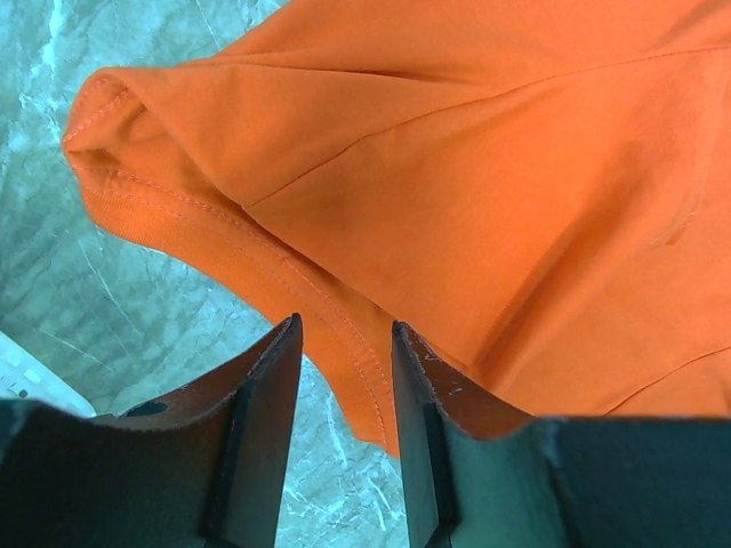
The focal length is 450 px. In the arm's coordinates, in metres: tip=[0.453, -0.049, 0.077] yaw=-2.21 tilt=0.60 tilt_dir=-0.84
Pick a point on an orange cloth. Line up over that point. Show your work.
Orange cloth: at (491, 174)
Spot straight below the gripper: (335, 279)
Offset right in the image ~ 0.071 m
Offset up in the image ~ 0.047 m
Image right, in the arm's axes = (cos(yaw), sin(yaw)) = (cos(-2.21), sin(-2.21)) = (-0.597, -0.803)
Image up, in the arm's axes = (-sin(yaw), cos(yaw)) = (0.803, -0.597)
Move = offset right * image right + offset up * image up = 0.071 * (-0.597, -0.803) + 0.047 * (0.803, -0.597) = (-0.005, -0.085) m
Target = tip + move = (0.453, -0.049) + (-0.005, -0.085) = (0.448, -0.134) m
Length of the move = sqrt((-0.005)**2 + (-0.085)**2) = 0.085 m
Lined up to begin with (within 0.02 m)? 0.085 >= 0.02, so no
